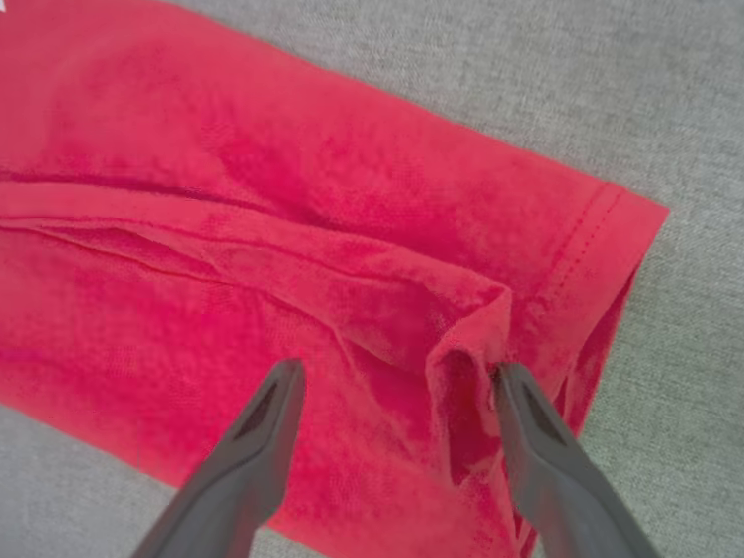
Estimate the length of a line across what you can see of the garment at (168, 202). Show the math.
Actual size ≈ 14.1 cm
Edge pixels: (73, 436), (238, 33)
Apparent size = √((238 − 73)² + (436 − 33)²) = 435 px
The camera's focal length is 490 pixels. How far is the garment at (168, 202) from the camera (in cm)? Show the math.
Distance = focal length × actual size ÷ apparent size = 490 × 14.1 ÷ 435 = 15.9 cm
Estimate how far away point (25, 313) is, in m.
0.164
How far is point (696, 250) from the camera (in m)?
0.132
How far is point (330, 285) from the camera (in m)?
0.134
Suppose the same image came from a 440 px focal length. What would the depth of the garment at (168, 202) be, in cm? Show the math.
Distance = focal length × actual size ÷ apparent size = 440 × 14.1 ÷ 435 = 14.3 cm
